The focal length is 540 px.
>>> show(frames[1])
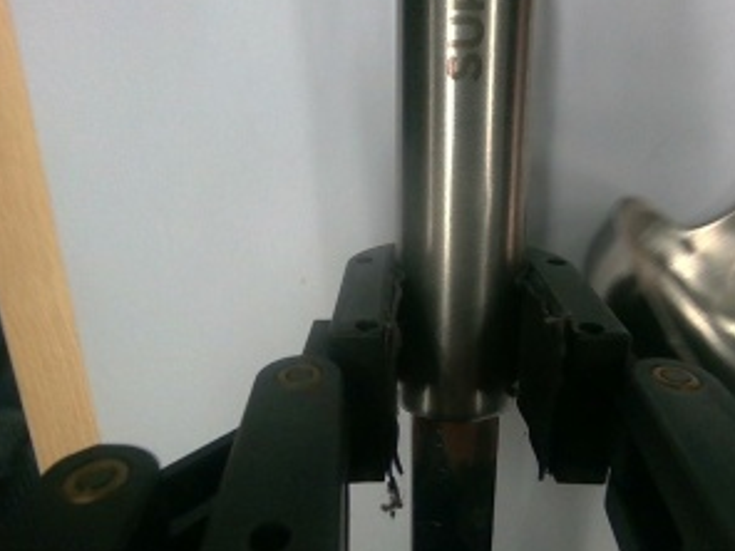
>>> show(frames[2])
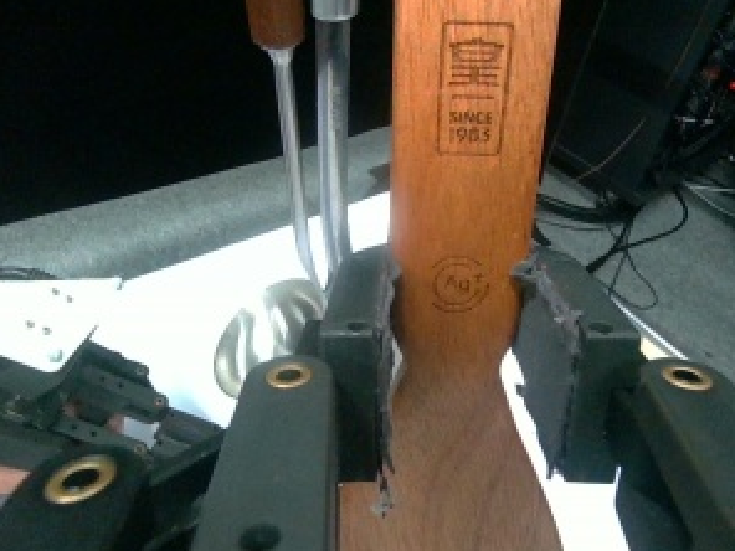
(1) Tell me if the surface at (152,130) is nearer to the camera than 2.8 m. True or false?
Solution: true
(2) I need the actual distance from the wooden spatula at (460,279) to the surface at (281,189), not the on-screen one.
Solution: 1.492 m
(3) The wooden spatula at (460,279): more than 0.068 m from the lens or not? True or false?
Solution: true
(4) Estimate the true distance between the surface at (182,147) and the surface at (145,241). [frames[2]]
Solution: 0.250 m
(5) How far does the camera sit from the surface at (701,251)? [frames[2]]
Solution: 1.528 m
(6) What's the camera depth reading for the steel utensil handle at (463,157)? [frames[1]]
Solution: 0.085 m
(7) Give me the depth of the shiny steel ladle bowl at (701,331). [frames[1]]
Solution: 0.119 m
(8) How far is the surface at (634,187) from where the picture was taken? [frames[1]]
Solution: 0.132 m
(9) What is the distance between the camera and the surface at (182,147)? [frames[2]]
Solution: 1.347 m
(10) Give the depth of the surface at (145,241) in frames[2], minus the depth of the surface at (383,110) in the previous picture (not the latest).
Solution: 1.226 m
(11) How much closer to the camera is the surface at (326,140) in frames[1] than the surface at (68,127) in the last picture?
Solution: 1.033 m
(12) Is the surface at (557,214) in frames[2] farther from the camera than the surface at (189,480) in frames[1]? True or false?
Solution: true
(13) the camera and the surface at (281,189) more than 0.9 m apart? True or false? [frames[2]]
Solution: true
